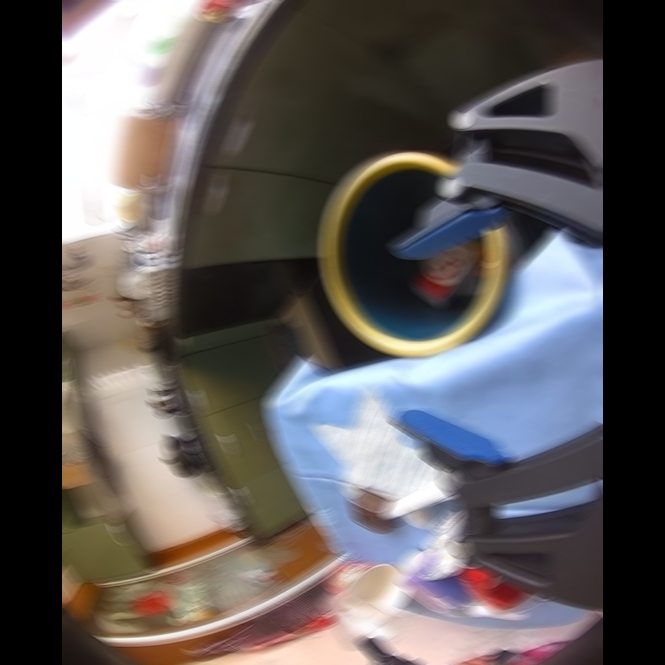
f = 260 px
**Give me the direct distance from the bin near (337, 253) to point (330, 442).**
Somewhere around 10.8 in.

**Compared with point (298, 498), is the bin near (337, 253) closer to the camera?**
yes

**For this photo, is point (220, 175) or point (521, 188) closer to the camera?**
The nearer one is point (521, 188).

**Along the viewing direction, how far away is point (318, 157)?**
The camera is 21.7 in from point (318, 157).

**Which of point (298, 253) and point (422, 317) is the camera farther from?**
Point (298, 253) sits farther back.

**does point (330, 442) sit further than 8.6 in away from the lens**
yes

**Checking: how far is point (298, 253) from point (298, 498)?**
Looks like 57.6 in.

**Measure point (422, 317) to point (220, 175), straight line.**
It comes to 21.0 in.

